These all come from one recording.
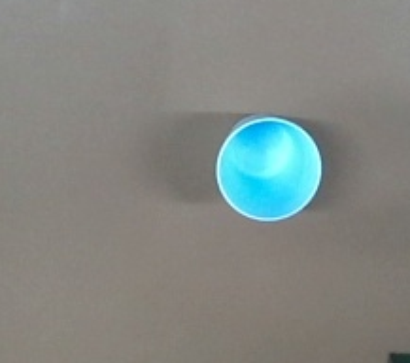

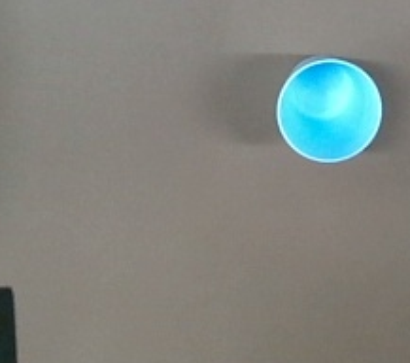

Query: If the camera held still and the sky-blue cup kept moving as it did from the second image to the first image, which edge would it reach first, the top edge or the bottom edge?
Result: The bottom edge.
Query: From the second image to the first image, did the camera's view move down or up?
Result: Up.
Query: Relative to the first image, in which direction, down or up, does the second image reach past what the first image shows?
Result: Down.
